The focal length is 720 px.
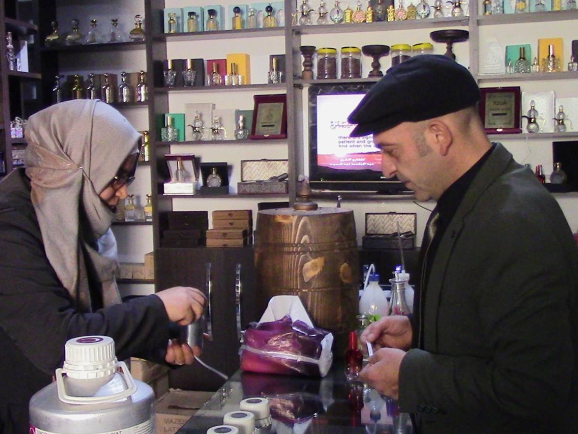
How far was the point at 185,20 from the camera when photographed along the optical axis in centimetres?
479

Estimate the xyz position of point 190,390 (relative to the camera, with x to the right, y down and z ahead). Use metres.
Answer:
(-0.63, 1.11, 4.57)

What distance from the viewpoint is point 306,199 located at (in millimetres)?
4241

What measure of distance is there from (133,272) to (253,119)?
130 cm

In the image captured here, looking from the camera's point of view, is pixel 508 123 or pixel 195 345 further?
pixel 508 123

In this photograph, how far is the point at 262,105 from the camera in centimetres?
467

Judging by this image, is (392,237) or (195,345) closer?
(195,345)

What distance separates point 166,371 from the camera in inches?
180

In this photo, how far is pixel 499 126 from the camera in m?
4.33

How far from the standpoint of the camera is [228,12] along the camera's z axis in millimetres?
4832

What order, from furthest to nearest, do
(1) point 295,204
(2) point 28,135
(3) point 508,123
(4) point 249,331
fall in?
(3) point 508,123
(1) point 295,204
(4) point 249,331
(2) point 28,135

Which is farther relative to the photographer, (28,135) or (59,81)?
(59,81)

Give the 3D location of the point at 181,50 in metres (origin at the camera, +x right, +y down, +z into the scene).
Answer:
(-0.74, -1.14, 4.92)

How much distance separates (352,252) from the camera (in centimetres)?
222

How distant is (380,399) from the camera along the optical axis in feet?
5.74

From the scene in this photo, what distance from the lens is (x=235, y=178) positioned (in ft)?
16.0

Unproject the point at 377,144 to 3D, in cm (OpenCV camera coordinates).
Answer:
(17, -14, 140)

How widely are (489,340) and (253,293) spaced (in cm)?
329

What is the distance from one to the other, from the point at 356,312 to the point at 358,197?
7.70 feet

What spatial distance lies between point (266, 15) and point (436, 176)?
344 centimetres

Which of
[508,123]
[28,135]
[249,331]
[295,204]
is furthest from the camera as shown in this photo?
[508,123]

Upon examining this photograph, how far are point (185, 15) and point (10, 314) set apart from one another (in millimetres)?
3722

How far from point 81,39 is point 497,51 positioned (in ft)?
8.88
